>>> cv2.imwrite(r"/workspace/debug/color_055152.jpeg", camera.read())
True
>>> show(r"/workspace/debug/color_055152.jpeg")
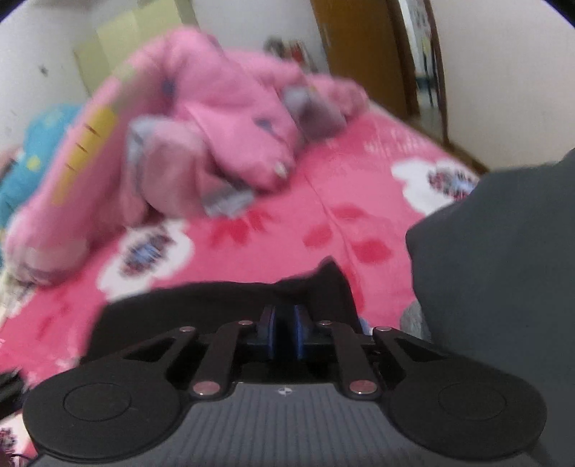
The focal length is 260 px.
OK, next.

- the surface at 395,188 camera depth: 401 millimetres
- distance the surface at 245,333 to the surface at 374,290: 210 millimetres
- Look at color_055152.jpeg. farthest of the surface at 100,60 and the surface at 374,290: the surface at 100,60
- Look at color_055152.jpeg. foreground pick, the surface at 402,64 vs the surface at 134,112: the surface at 134,112
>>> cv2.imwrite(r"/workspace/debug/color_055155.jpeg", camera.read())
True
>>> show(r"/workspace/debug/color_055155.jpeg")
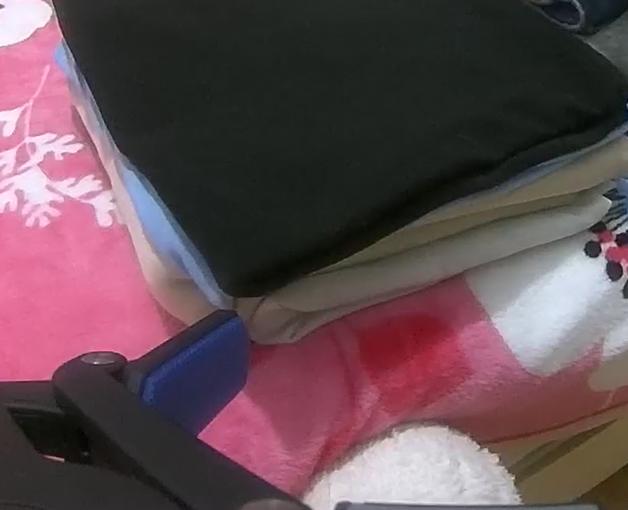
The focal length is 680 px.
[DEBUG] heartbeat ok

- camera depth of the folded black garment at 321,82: 292 millimetres
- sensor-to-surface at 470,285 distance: 313 millimetres
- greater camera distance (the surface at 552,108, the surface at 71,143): the surface at 71,143
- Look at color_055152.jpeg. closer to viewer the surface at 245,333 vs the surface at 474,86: the surface at 245,333
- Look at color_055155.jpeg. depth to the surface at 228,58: 311 millimetres
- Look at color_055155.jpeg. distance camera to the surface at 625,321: 331 millimetres
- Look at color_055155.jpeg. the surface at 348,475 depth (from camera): 269 millimetres
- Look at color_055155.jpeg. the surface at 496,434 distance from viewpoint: 317 millimetres
